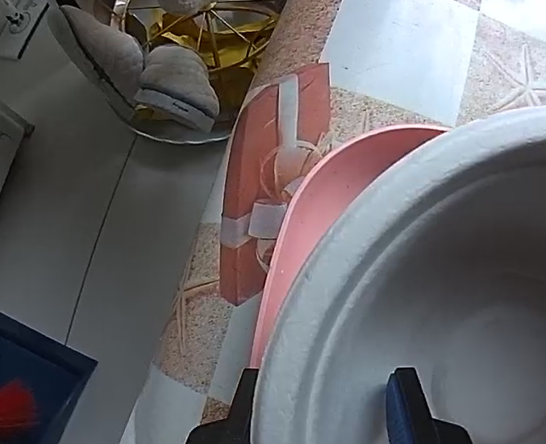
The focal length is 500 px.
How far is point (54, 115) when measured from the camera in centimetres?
82.2

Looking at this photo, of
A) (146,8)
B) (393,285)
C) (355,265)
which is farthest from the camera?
(146,8)

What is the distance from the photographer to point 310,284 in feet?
0.288

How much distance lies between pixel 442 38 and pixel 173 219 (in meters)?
0.600

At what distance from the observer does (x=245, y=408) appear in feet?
0.321

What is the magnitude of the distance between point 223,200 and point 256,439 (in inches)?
5.19

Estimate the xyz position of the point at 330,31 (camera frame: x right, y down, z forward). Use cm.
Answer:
(2.4, -8.5, 20.8)

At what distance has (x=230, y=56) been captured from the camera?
707 millimetres

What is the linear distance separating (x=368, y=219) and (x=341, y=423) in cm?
4.9

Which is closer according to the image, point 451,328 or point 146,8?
point 451,328

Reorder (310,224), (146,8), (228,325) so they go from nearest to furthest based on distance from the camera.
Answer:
(310,224) → (228,325) → (146,8)

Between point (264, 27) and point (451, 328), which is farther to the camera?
point (264, 27)

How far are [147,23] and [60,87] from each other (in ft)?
0.759

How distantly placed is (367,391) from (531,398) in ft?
0.178

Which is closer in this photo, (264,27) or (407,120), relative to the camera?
(407,120)

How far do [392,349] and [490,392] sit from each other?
1.41 inches

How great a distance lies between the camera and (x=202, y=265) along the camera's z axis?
0.661 feet

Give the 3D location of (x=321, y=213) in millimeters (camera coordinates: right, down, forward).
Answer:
(16, -3, 163)

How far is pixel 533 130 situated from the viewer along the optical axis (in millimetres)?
85

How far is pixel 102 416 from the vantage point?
70.2 cm

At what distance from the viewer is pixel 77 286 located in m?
0.750

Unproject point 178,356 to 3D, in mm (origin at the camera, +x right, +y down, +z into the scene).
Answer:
(-39, 53, 192)

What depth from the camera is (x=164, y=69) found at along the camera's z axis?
509mm
